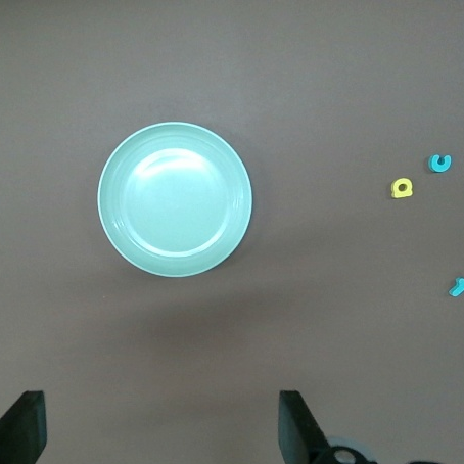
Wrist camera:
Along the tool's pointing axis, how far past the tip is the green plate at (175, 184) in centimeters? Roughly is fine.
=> 37 cm
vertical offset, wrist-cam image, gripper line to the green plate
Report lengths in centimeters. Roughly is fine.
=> 12 cm up
